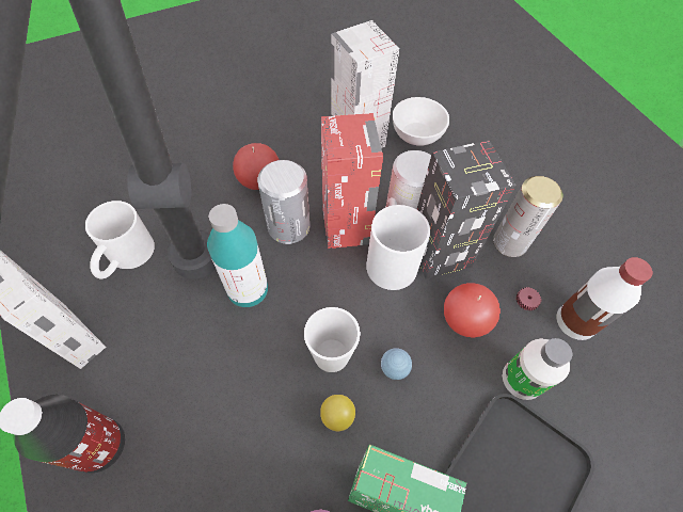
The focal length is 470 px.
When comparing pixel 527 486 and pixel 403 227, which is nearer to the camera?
pixel 527 486

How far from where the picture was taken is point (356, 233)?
27.05 inches

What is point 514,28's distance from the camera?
100.3 centimetres

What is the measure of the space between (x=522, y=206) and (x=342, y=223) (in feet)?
0.797

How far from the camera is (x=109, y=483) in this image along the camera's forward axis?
54.7 centimetres

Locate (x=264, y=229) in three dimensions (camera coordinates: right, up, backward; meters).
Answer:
(-0.120, 0.041, -0.730)

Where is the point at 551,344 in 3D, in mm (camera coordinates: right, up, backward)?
(236, -99, -527)

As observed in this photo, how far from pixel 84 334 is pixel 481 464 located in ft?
1.673

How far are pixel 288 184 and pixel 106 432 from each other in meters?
0.364

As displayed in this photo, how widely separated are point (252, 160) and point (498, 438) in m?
0.515

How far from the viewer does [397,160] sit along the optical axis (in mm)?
647

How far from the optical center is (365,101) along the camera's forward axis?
70.5cm

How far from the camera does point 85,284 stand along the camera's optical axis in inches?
26.61

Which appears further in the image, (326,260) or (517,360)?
(326,260)

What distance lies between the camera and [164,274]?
68.7 cm

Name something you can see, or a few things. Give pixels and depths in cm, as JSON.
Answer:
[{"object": "bowl", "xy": [419, 121], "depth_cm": 84.7}, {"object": "can", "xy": [527, 216], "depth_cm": 62.4}, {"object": "box", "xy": [403, 485], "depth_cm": 39.7}]

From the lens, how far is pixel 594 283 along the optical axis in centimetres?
57.1

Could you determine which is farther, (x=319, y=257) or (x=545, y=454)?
(x=319, y=257)
